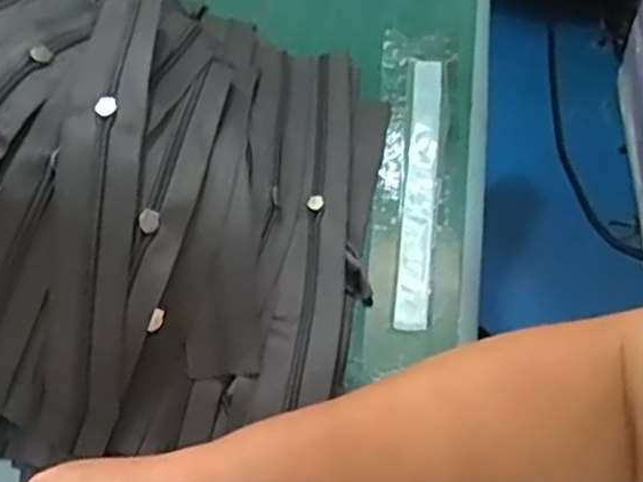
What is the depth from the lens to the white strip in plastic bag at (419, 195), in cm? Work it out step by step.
Edge pixels: (430, 60), (409, 333)
True span parallel to the image plane ≈ 17.8 cm
Apparent span = sqrt((430 - 409)^2 + (333 - 60)^2) = 274 px
Focal length ≈ 780 px
Distance = focal length * true span / apparent span = 780 * 17.8 / 274 = 50.7 cm
